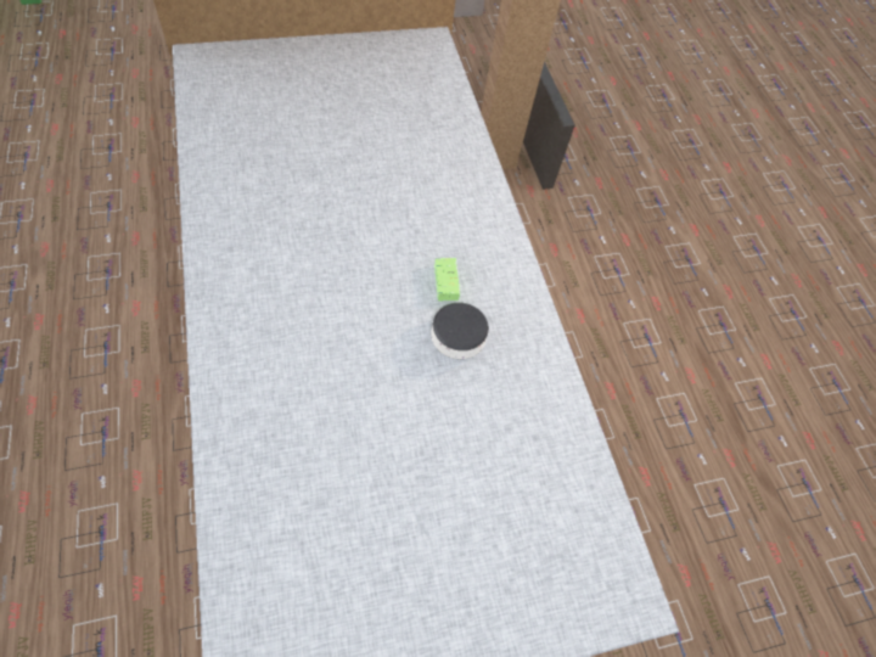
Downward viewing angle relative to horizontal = 59 degrees
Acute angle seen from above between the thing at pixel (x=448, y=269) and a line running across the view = 85 degrees
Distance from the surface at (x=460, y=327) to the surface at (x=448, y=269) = 11.8 centimeters
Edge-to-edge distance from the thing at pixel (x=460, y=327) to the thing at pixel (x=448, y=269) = 2.3 centimeters
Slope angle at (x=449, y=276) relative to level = 0 degrees
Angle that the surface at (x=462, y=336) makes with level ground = 0 degrees
